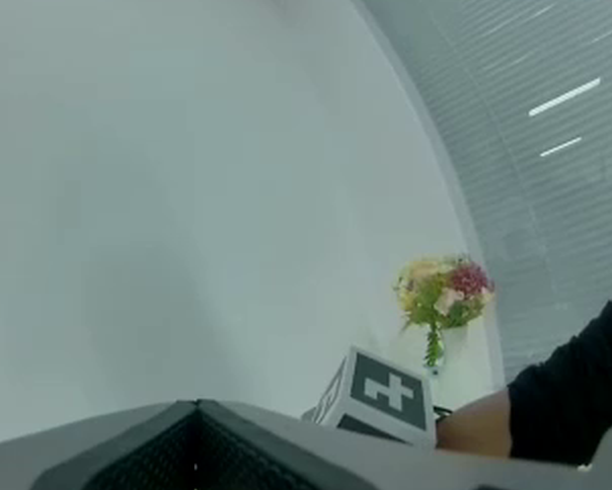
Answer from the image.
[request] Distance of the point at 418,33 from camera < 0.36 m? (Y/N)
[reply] N
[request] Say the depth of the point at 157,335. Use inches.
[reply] 14.6 in
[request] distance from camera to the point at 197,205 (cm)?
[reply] 49.2 cm
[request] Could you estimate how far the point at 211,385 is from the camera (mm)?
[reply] 421 mm
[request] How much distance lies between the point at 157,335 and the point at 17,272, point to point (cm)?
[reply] 20.3 cm
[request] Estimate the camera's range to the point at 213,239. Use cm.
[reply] 50.1 cm
